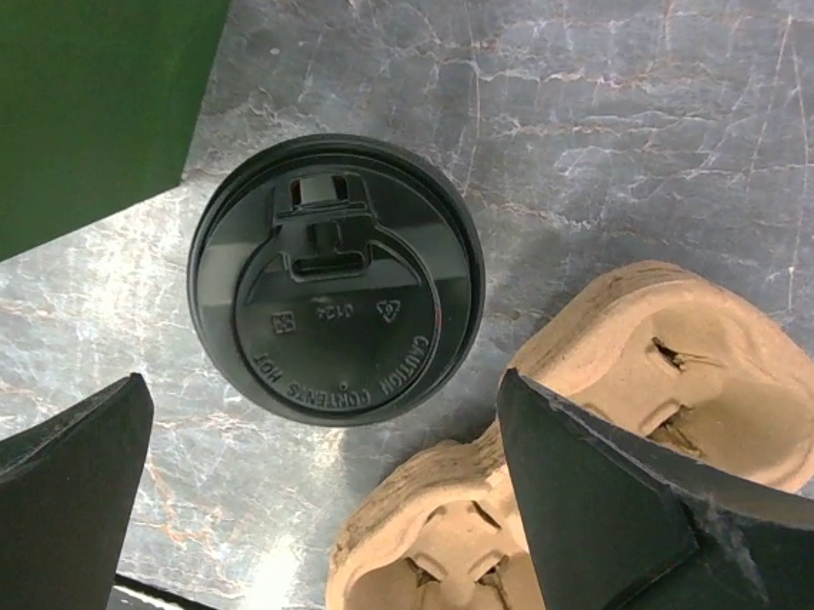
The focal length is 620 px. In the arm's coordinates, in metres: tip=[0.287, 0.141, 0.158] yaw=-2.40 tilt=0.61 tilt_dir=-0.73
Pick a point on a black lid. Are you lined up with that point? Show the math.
Black lid: pixel (334, 280)
Going straight down, the gripper lands at: (332, 344)
Offset right in the image ~ 0.001 m
Offset up in the image ~ 0.020 m
Image right, in the arm's axes = (cos(yaw), sin(yaw)) = (cos(-2.40), sin(-2.40)) = (-0.737, -0.675)
Image up, in the arm's axes = (-sin(yaw), cos(yaw)) = (0.675, -0.737)
Move = offset right * image right + offset up * image up = 0.001 * (-0.737, -0.675) + 0.020 * (0.675, -0.737) = (0.013, -0.015) m
New position = tip + move = (0.287, 0.141) + (0.013, -0.015) = (0.300, 0.126) m
Distance to move = sqrt(0.013**2 + (-0.015)**2) = 0.01985 m
Lined up (within 0.02 m)? 0.01985 < 0.02, so yes
